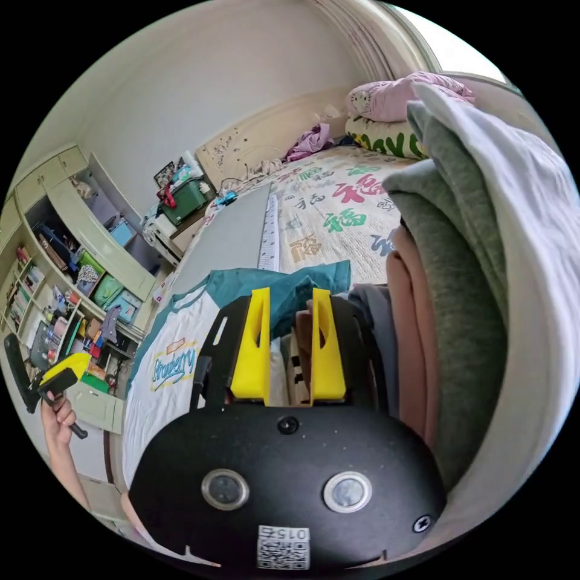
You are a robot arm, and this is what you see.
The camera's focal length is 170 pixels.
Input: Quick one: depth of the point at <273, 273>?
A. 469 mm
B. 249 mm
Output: A.
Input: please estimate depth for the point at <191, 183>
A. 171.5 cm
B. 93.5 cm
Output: A.
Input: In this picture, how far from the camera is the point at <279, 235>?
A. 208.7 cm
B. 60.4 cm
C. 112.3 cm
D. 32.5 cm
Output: B.
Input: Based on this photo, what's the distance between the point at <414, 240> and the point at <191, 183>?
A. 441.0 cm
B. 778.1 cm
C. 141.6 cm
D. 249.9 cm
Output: D.
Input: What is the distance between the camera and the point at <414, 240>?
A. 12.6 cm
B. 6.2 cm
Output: A.
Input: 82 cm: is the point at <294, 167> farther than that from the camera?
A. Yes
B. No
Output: A.
